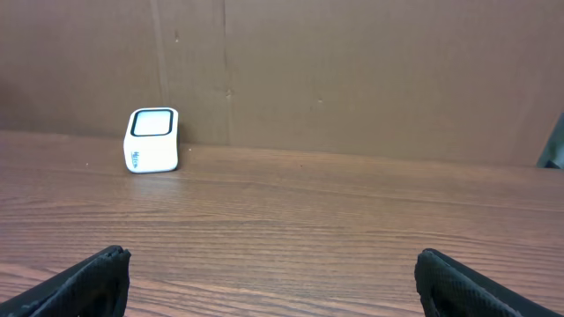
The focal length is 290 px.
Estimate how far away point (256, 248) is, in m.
0.359
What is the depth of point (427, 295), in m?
0.088
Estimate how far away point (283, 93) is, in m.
0.588
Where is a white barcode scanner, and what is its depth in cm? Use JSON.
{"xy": [152, 133], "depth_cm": 51.9}
